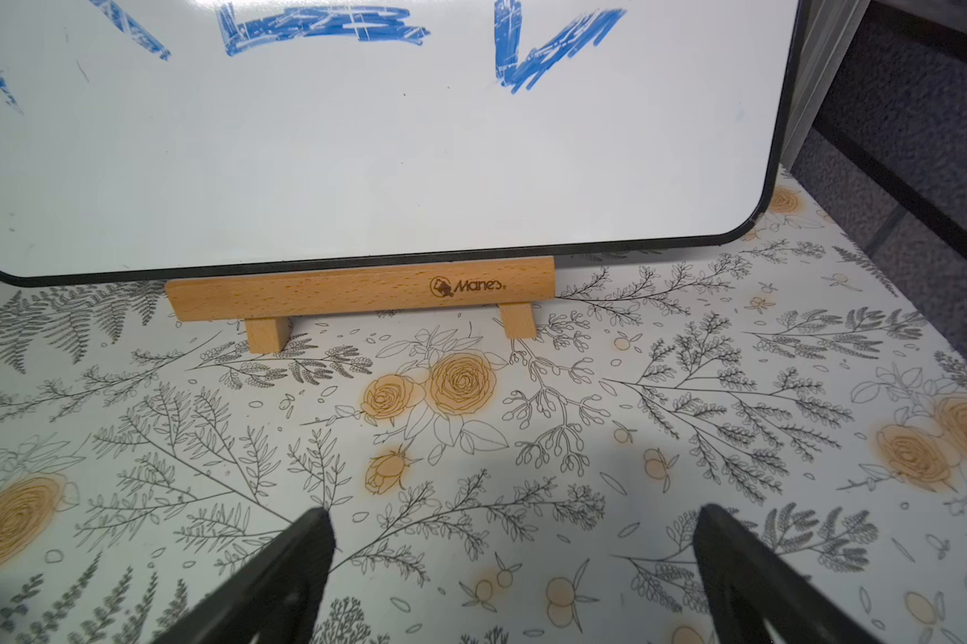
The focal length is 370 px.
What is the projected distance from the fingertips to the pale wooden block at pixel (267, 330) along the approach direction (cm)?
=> 12.8 cm from the fingertips.
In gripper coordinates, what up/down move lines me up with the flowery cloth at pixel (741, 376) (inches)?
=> Shift 1.1 in down.
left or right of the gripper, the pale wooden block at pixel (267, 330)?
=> Left, no doubt.
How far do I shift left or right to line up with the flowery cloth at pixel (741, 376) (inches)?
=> Approximately 4.9 in right.
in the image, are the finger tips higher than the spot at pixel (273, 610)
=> Yes.
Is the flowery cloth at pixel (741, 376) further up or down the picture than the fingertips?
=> In the picture, the flowery cloth at pixel (741, 376) appears further up.
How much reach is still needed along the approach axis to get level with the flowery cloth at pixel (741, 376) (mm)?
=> Roughly 104 mm ahead of the tips.
